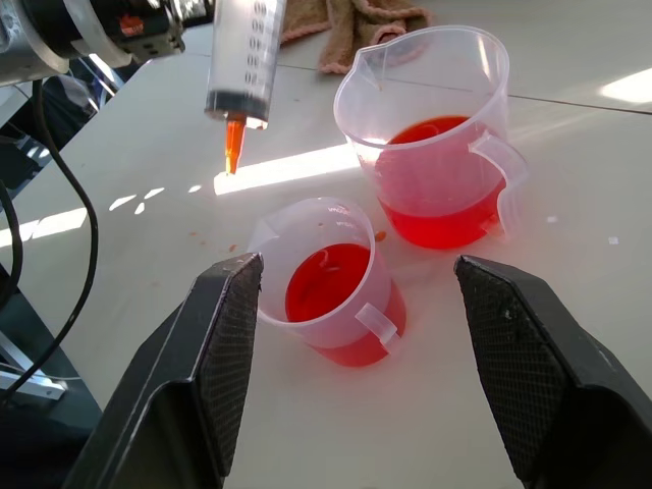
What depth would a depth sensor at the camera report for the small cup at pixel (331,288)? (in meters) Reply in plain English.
Around 0.247 m.

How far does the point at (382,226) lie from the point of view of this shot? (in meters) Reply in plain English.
Around 0.300 m.

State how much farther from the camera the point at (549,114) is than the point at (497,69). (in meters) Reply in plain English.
The point at (549,114) sits 0.088 m further back.

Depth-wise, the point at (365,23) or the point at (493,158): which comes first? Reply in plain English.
The point at (493,158) is nearer.

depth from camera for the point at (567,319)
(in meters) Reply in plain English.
Somewhere near 0.066 m.

